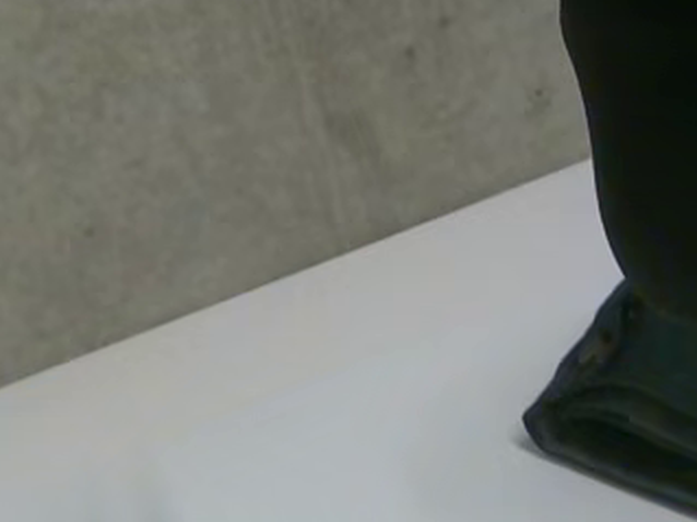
Estimate the distance between the camera and point (97, 5). Report lengths in millimeters. A rough figure will do. Spell it out.

Six hundred thirty-one millimetres.

distance camera point (241, 204)
Report lengths in millimeters. A rough figure will do. Spell it out.

Seven hundred twenty-eight millimetres.

What's the straight distance from point (427, 315) over to point (84, 453) in millimeters? A rough figure will do. Spell it out.

Two hundred sixty millimetres.

What is the depth value of point (154, 75) in millimeters? A rough figure will do. Spell it out.

Six hundred sixty-six millimetres.

Of the two, point (588, 444) and point (427, 315), which one is farther back?

Point (427, 315).

Between point (160, 14) and point (97, 5), what's the distance in millimeters? A rough figure will do. Spell it out.

Fifty millimetres.

